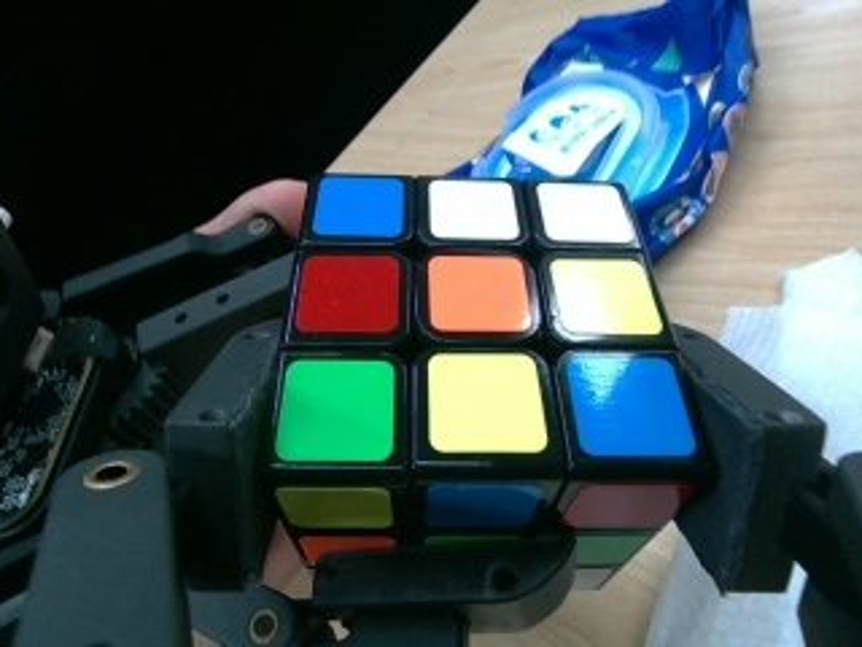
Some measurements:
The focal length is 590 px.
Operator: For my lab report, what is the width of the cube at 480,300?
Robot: approx. 0.05 metres
